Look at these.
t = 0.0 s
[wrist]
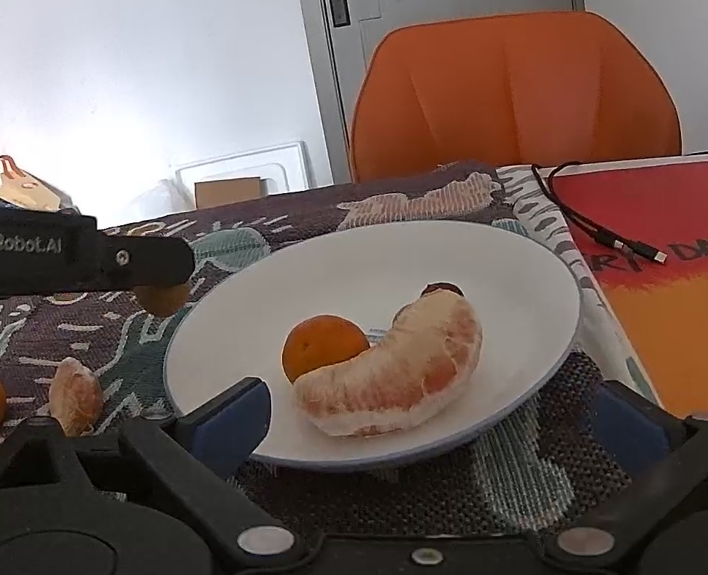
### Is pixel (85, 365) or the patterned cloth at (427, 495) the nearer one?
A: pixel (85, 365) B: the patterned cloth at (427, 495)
B: the patterned cloth at (427, 495)

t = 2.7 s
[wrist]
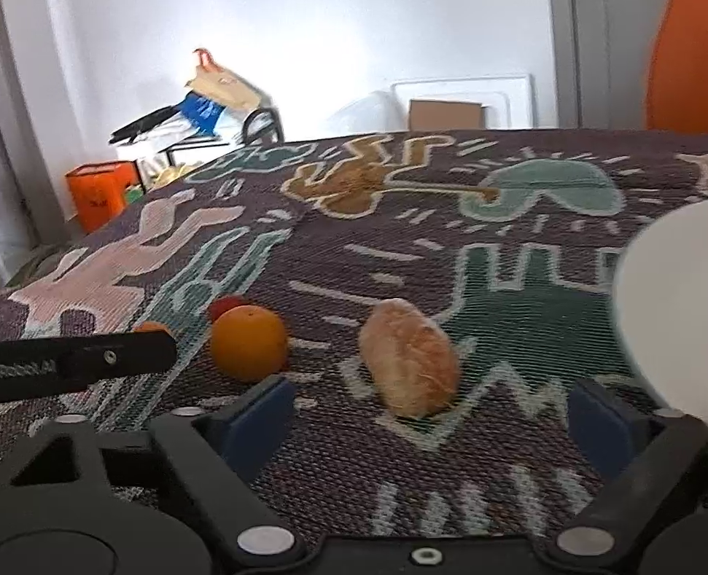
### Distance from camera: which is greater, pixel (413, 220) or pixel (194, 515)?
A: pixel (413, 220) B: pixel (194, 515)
A: pixel (413, 220)

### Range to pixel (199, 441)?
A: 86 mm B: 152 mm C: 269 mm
A: 86 mm

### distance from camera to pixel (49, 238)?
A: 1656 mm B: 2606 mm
B: 2606 mm

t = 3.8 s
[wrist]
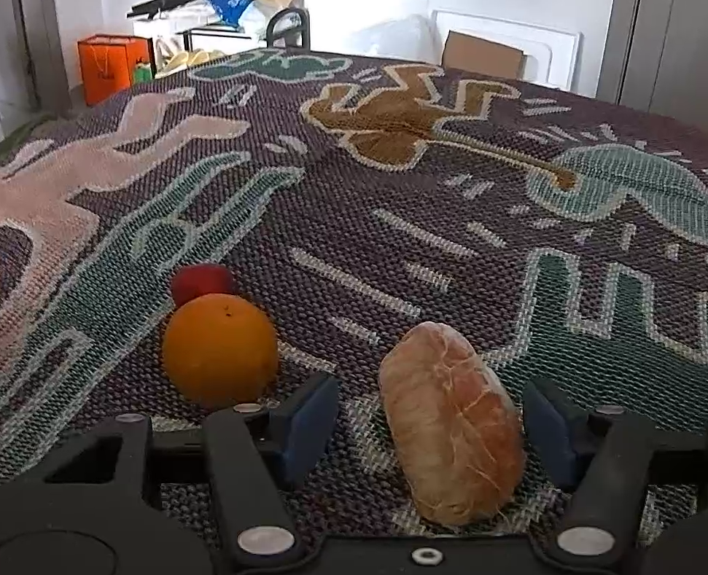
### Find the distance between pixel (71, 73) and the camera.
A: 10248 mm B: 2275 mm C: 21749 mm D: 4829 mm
B: 2275 mm

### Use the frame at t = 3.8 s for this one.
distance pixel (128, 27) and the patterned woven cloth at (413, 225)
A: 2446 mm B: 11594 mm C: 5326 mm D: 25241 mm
A: 2446 mm

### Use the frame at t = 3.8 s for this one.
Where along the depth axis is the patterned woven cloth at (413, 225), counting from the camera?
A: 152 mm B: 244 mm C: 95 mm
B: 244 mm

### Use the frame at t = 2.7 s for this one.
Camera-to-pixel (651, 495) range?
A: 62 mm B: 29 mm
A: 62 mm

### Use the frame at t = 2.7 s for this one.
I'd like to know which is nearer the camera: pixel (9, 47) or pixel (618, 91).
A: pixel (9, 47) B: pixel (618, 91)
B: pixel (618, 91)

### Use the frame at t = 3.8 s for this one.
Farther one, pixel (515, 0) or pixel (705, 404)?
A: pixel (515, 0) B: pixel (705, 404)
A: pixel (515, 0)

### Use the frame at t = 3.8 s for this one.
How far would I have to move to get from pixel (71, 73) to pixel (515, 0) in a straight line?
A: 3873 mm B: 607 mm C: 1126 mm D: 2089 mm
D: 2089 mm

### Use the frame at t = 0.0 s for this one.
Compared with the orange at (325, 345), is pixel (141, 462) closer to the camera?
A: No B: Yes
B: Yes

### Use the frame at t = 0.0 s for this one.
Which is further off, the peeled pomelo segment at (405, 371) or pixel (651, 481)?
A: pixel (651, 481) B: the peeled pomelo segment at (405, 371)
B: the peeled pomelo segment at (405, 371)

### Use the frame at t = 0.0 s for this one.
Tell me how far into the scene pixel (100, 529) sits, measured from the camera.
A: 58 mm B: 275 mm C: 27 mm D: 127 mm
A: 58 mm

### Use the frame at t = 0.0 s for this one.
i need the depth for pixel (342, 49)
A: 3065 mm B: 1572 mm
B: 1572 mm

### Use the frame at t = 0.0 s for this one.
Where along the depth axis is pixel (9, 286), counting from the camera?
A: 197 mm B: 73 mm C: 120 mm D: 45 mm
C: 120 mm

